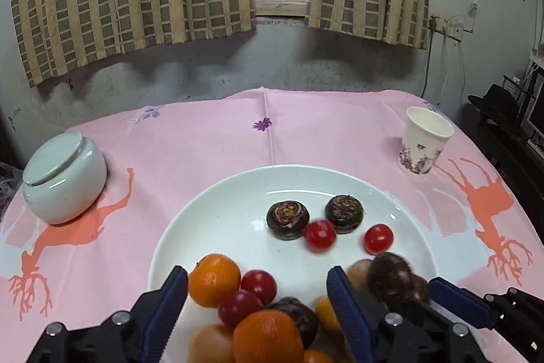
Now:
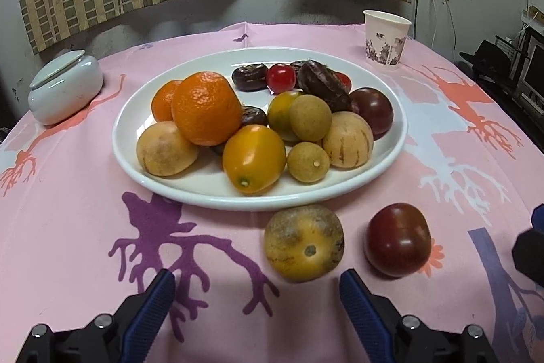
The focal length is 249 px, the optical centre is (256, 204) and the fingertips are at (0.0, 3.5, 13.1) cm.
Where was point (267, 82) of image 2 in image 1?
[305, 236]
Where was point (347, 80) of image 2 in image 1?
[389, 233]
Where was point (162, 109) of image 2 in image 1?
[202, 293]
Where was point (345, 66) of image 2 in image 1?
[386, 206]
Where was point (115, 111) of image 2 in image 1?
[129, 239]
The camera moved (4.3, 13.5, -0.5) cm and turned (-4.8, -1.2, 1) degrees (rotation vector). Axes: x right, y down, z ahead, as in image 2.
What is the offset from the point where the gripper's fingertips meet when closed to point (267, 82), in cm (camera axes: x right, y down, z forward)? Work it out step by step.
Match in image 1: (305, 236)
Lens distortion: too large to triangulate
Depth ≈ 23.3 cm
Right of the camera ≈ 1.2 cm
Down from the camera ≈ -12.4 cm
From the fingertips = (right, down, depth) - fingertips = (1.2, -12.4, 23.3) - (0.0, 3.5, 13.1) = (1.2, -15.9, 10.2) cm
Would closing now pinch that exact spot? no
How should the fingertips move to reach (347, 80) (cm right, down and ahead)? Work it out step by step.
Match in image 1: (389, 233)
Lens distortion: too large to triangulate
Depth ≈ 21.5 cm
Right of the camera ≈ 9.1 cm
Down from the camera ≈ -12.4 cm
From the fingertips = (right, down, depth) - fingertips = (9.1, -12.4, 21.5) - (0.0, 3.5, 13.1) = (9.1, -15.9, 8.4) cm
Would closing now pinch that exact spot? no
